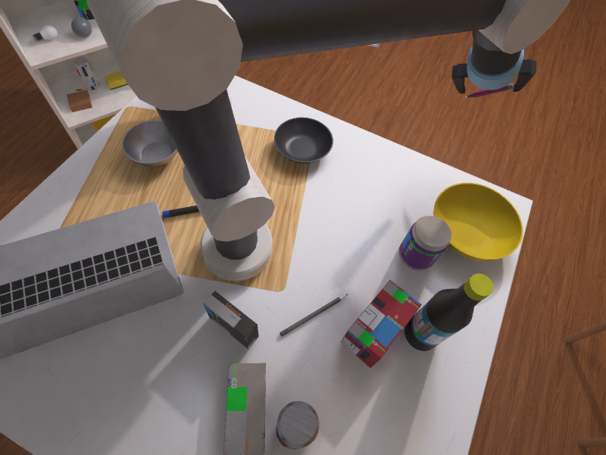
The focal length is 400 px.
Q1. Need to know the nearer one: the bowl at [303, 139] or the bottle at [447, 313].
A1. The bottle

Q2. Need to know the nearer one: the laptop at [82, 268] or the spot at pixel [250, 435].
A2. The spot at pixel [250, 435]

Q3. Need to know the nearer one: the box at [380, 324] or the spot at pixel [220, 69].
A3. The spot at pixel [220, 69]

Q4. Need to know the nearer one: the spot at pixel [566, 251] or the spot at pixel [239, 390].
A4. The spot at pixel [239, 390]

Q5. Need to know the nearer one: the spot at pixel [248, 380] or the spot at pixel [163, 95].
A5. The spot at pixel [163, 95]

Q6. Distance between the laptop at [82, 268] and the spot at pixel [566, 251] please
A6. 1991 millimeters

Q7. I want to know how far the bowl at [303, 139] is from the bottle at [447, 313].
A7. 508 millimeters

